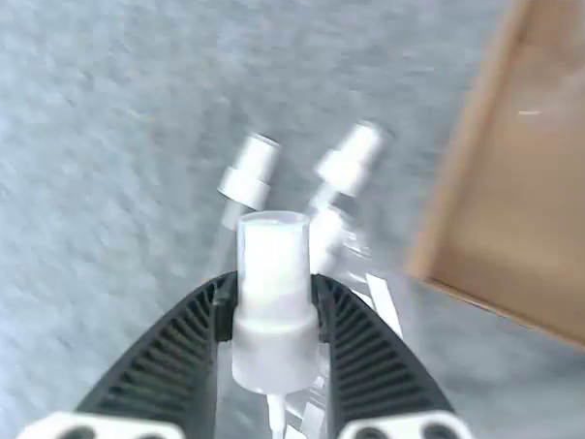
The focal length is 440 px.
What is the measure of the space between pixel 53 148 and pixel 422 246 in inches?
10.51

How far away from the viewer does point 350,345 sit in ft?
0.328

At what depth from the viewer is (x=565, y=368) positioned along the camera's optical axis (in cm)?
25.1

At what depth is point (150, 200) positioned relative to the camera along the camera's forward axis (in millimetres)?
304

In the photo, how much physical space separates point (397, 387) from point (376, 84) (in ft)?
0.763

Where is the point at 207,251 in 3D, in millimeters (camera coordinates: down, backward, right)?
(22, -296, -57)

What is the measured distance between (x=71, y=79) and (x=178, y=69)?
8.2cm

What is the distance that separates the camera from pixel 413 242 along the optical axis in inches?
10.83

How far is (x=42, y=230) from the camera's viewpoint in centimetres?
31.9

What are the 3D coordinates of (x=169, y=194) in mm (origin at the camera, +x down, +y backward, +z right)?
(-17, -302, -84)

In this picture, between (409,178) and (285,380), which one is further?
(409,178)

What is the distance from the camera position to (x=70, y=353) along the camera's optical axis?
1.018 feet

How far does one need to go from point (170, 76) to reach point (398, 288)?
8.28 inches

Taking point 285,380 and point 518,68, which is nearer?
point 285,380

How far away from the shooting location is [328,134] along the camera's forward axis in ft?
0.946

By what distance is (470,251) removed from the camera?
0.882ft
